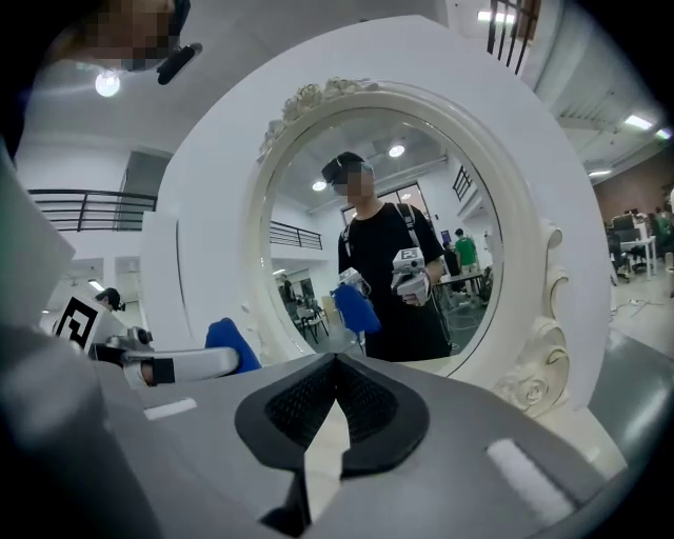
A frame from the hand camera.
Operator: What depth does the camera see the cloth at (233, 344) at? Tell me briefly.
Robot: 13.0cm, roughly.
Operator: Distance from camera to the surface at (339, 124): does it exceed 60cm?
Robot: No
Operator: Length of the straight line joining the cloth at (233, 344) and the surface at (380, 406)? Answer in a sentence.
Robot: It comes to 13.9cm.
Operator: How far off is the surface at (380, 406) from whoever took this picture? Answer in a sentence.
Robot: It's roughly 6.1cm from the lens.
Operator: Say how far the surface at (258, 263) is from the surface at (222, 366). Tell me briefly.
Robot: Straight line: 29.7cm.
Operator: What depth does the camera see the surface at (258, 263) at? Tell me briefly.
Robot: Around 36.9cm.
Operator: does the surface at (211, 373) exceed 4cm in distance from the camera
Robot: Yes
